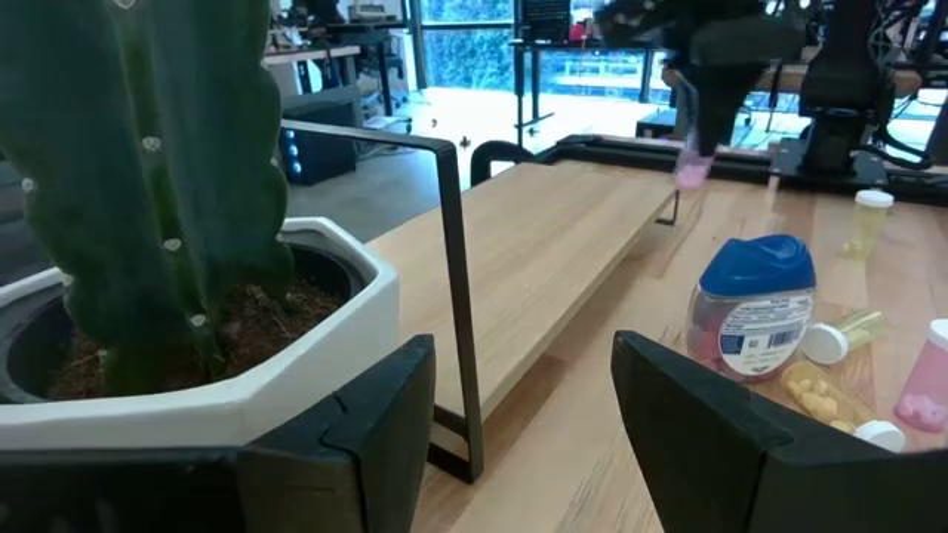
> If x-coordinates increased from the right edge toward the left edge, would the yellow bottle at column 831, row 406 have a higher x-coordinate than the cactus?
No
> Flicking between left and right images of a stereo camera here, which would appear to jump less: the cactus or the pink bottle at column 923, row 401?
The pink bottle
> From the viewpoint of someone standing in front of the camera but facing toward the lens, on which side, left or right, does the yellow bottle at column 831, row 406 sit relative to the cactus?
Left
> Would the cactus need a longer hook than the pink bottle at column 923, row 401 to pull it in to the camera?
No
